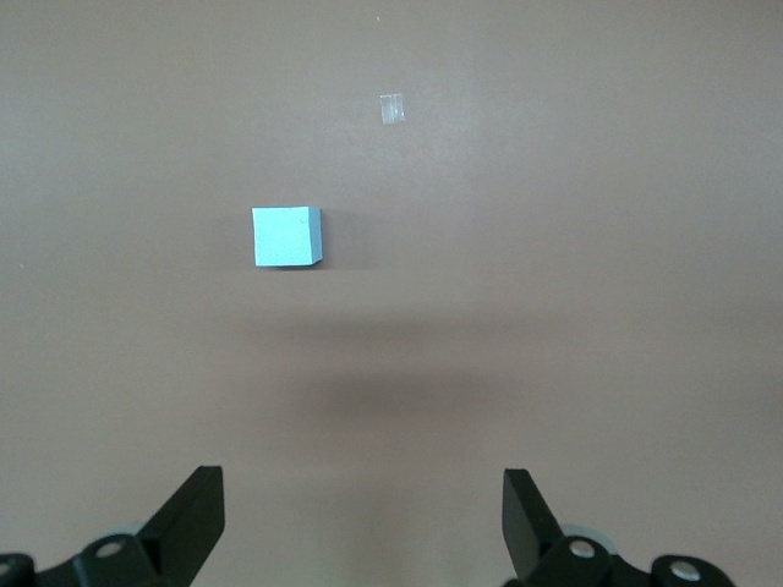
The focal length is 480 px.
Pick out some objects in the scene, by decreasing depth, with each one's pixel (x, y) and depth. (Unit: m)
1. clear tape piece: [393, 111], 0.514 m
2. light blue cube: [286, 236], 0.490 m

